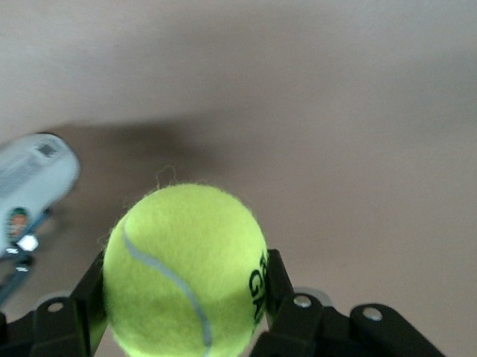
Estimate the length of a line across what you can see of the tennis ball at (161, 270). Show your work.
Actual size: about 5.6 cm
Edge pixels: (103, 270), (265, 270)
Size in pixels = 265 - 103 = 162 px
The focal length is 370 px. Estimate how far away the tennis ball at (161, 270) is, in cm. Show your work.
Distance = focal length * actual size / size in pixels = 370 * 5.6 / 162 = 12.8 cm
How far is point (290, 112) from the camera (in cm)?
32.7
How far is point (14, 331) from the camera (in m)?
0.107
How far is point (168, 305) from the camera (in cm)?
11.4
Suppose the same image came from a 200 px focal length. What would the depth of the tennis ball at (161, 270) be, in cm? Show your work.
Distance = focal length * actual size / size in pixels = 200 * 5.6 / 162 = 6.9 cm
